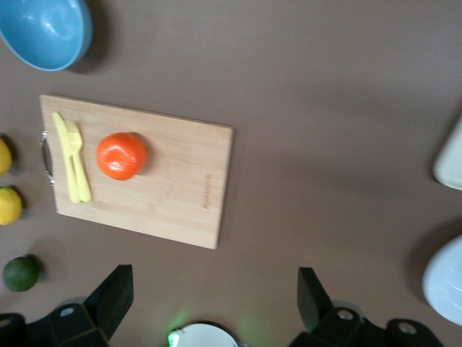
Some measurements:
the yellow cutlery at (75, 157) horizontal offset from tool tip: left 27 cm
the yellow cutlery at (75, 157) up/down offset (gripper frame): up 7 cm
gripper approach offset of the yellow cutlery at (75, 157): 34 cm
